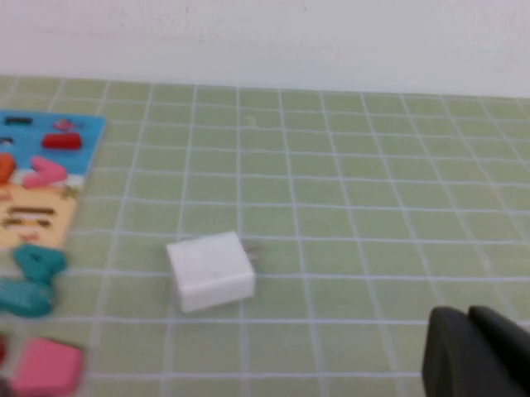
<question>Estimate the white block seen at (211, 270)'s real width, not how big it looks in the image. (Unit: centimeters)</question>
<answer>Probably around 4.5 cm.</answer>
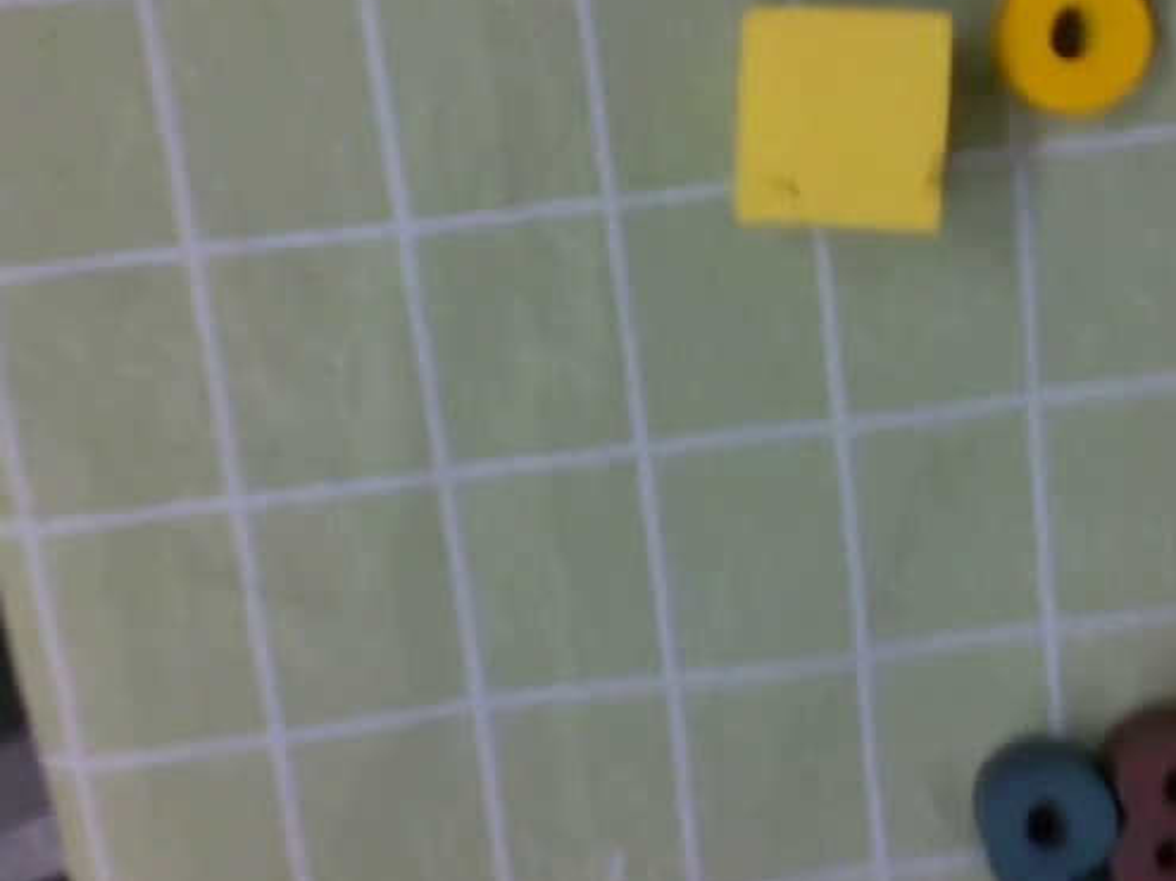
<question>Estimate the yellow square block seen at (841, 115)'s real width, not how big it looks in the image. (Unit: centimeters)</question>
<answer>Probably around 3.8 cm.</answer>
